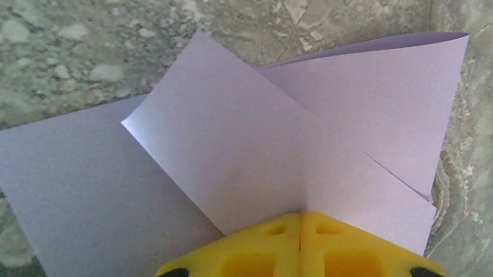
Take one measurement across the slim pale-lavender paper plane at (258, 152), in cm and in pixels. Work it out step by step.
True size ~ 10.4 cm
Opposite edges: (11, 204), (448, 113)
Apparent size = sqrt((448 - 11)**2 + (204 - 113)**2) = 446 px
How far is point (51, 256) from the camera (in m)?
0.062
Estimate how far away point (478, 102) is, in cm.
11.5
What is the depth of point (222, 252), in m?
0.069
